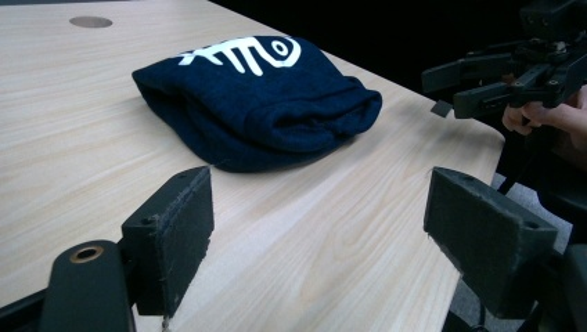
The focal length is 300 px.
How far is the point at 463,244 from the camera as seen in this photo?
0.080m

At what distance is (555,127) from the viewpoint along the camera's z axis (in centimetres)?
29.7

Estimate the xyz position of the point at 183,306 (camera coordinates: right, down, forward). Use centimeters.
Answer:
(-5.6, 7.2, 15.3)

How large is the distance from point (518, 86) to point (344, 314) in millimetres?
231

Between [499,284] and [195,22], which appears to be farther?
[195,22]

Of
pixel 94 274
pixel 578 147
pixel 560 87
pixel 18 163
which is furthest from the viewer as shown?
pixel 578 147

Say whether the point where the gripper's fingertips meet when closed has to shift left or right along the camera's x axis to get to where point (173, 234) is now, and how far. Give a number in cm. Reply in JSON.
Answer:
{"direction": "left", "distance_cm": 3.7}

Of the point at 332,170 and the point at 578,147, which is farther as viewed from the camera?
the point at 578,147

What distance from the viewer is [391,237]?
0.215 m

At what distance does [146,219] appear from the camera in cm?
6.6

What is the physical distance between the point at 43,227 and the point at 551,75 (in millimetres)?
387

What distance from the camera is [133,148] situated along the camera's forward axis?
23.4 centimetres

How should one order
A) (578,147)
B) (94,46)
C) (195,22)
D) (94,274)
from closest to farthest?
1. (94,274)
2. (578,147)
3. (94,46)
4. (195,22)

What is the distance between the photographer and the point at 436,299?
0.602 ft

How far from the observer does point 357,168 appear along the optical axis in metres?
0.270

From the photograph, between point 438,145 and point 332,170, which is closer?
point 332,170

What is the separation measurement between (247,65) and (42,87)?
0.616 ft

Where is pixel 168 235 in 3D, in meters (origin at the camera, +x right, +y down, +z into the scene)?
(-0.028, 0.016, 0.067)

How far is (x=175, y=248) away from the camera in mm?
70

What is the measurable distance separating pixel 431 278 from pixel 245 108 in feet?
0.558

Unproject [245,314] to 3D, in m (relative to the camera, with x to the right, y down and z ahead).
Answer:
(-0.025, 0.077, 0.156)

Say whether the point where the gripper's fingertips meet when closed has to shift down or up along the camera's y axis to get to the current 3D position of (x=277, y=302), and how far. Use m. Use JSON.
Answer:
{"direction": "down", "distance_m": 0.067}

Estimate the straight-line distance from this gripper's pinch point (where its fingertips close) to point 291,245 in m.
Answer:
0.092

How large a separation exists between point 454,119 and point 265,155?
28.5cm

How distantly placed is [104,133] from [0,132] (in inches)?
2.63

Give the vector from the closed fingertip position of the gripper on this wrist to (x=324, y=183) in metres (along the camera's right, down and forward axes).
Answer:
(0.016, 0.006, 0.132)

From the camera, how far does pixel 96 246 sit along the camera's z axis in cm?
6.2
